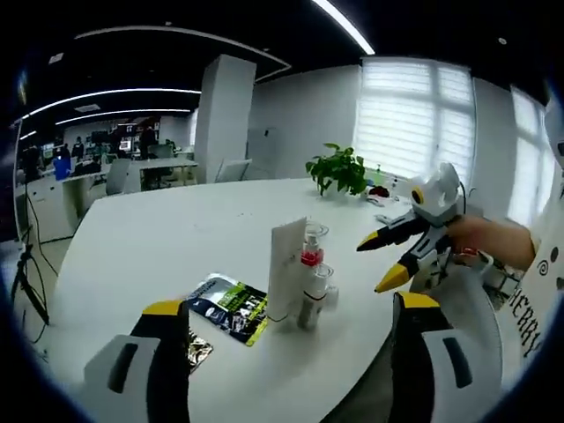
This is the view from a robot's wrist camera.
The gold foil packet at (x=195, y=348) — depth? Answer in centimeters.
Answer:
19 cm.
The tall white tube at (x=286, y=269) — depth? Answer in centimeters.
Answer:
21 cm.
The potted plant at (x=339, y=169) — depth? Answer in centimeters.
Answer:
99 cm.
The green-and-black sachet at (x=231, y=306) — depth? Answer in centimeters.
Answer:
28 cm.
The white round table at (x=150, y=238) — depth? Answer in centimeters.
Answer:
43 cm.
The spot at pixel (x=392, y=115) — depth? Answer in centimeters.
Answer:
197 cm.
